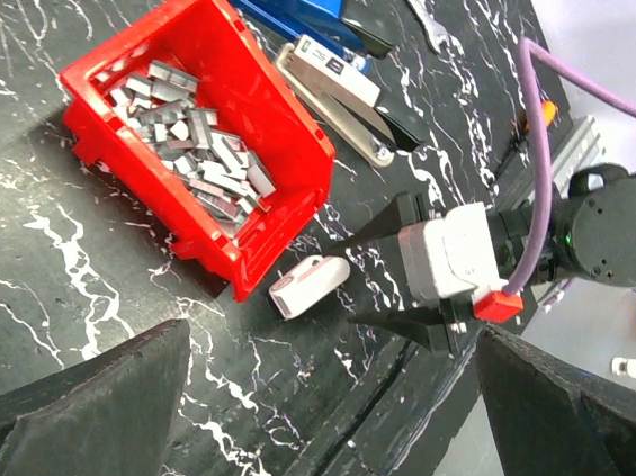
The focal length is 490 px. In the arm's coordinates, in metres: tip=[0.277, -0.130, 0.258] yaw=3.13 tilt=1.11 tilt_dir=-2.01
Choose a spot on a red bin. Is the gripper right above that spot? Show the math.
Red bin: at (193, 34)
Where the gripper would land: (112, 321)
Offset right in the image ≈ 0.034 m
Offset up in the image ≈ 0.199 m
Image right, in the arm's axes = (cos(yaw), sin(yaw)) = (cos(3.13), sin(3.13)) = (-1.000, 0.012)
Image up, in the arm's axes = (-sin(yaw), cos(yaw)) = (-0.012, -1.000)
Move = offset right * image right + offset up * image up = 0.034 * (-1.000, 0.012) + 0.199 * (-0.012, -1.000) = (-0.036, -0.199) m
New position = tip + move = (0.277, -0.130) + (-0.036, -0.199) = (0.241, -0.329) m
Distance to move = sqrt((-0.036)^2 + (-0.199)^2) = 0.202 m
Lined up (within 0.02 m)? 0.202 >= 0.02, so no
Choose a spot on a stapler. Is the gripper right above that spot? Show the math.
Stapler: at (381, 126)
Where the gripper would land: (112, 321)
Offset right in the image ≈ 0.213 m
Offset up in the image ≈ 0.176 m
Image right, in the arm's axes = (cos(yaw), sin(yaw)) = (cos(3.13), sin(3.13)) = (-1.000, 0.012)
Image up, in the arm's axes = (-sin(yaw), cos(yaw)) = (-0.012, -1.000)
Move = offset right * image right + offset up * image up = 0.213 * (-1.000, 0.012) + 0.176 * (-0.012, -1.000) = (-0.215, -0.173) m
New position = tip + move = (0.277, -0.130) + (-0.215, -0.173) = (0.062, -0.303) m
Distance to move = sqrt((-0.215)^2 + (-0.173)^2) = 0.276 m
Lined up (within 0.02 m)? 0.276 >= 0.02, so no
